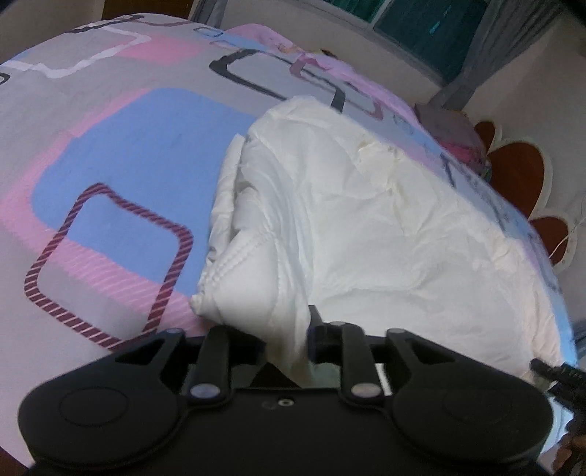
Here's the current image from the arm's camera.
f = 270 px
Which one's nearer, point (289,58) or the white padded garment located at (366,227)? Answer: The white padded garment located at (366,227) is nearer.
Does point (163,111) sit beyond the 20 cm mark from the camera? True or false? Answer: true
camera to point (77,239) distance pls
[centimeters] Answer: Point (77,239) sits about 15.1 cm away.
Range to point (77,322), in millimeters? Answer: Roughly 127 mm from the viewpoint.
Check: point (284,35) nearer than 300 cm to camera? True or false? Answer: true
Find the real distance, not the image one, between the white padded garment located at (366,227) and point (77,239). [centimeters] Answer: It comes to 23.1 cm.
